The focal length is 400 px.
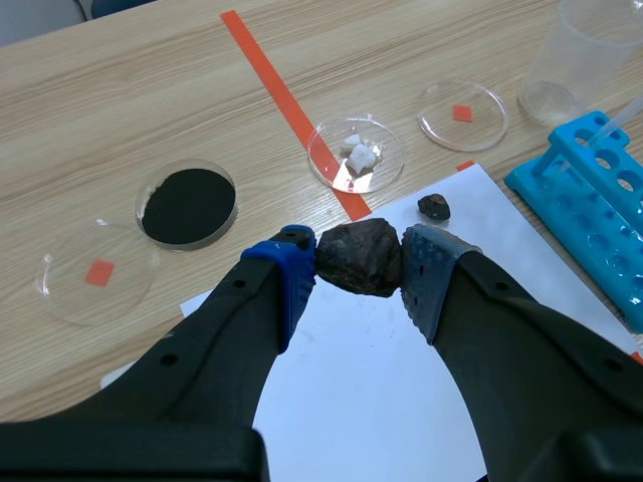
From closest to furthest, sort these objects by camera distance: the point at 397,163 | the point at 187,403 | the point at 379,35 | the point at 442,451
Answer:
the point at 187,403 → the point at 442,451 → the point at 397,163 → the point at 379,35

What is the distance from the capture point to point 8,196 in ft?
1.169

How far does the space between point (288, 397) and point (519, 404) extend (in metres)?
0.218

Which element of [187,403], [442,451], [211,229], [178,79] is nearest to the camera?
[187,403]

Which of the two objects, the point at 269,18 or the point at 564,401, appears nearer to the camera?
the point at 564,401

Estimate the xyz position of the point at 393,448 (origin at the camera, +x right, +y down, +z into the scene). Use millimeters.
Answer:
(46, 136, 266)

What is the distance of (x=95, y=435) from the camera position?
51 millimetres

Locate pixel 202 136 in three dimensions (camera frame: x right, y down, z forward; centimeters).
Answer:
(-12.1, -11.1, 38.9)

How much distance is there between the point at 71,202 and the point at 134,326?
140 mm

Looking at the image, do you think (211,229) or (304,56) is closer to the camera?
(211,229)

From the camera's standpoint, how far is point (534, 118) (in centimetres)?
40.1

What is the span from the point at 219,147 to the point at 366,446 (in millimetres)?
291

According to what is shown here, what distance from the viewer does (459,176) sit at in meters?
0.368

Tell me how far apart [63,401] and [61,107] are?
0.297 metres

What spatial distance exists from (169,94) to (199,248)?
0.189m

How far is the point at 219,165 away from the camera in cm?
36.7

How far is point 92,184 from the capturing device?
0.363m

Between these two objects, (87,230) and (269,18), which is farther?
(269,18)

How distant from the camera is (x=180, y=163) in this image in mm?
370

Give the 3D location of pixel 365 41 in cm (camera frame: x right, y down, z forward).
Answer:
(4.6, -23.8, 45.2)

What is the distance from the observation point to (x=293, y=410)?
0.277m

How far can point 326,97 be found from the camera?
1.351 ft

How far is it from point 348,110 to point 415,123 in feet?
0.227
